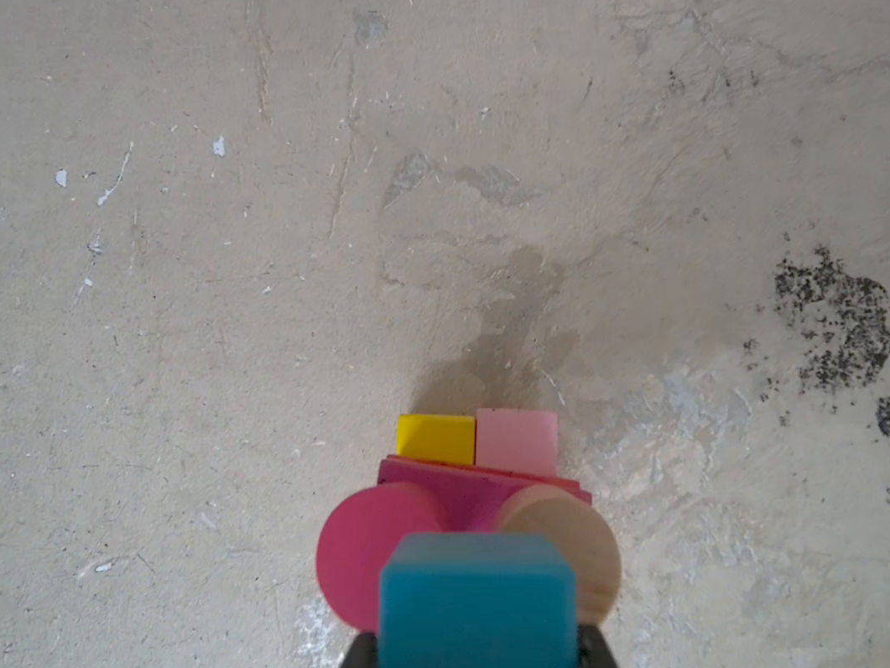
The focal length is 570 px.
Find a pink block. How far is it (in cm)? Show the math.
Location: (513, 433)
Edge pixels: (475, 441), (556, 444)
Size in pixels = sqrt((556 - 475)^2 + (444 - 441)^2) = 81 px
Physical size ≈ 2.9 cm
Depth = focal length * physical size / size in pixels = 570 * 2.9 / 81 = 20.4 cm
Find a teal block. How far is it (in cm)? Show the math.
Location: (480, 593)
Edge pixels: (377, 659), (576, 662)
Size in pixels = sqrt((576 - 377)^2 + (662 - 659)^2) = 199 px
Physical size ≈ 2.8 cm
Depth = focal length * physical size / size in pixels = 570 * 2.8 / 199 = 8.0 cm
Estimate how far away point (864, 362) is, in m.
0.23
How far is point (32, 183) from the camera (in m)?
0.25
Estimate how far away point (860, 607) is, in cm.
22.1
